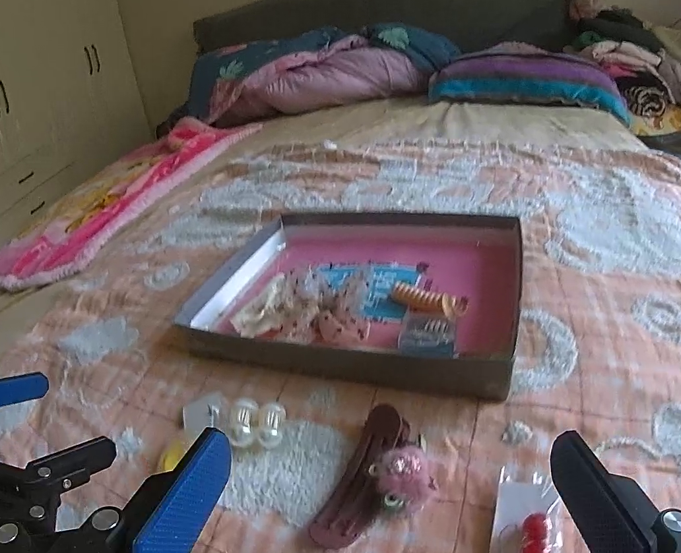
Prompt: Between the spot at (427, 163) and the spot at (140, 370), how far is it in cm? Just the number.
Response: 56.5

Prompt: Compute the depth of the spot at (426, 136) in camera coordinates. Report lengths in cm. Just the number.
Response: 87.6

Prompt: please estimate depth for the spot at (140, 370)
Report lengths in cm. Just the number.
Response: 37.3

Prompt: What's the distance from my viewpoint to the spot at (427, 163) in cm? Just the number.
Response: 69.6

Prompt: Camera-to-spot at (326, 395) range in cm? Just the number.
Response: 30.4

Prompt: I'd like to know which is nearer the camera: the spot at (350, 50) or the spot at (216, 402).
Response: spot at (216, 402)

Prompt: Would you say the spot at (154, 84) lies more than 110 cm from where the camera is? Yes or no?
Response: yes

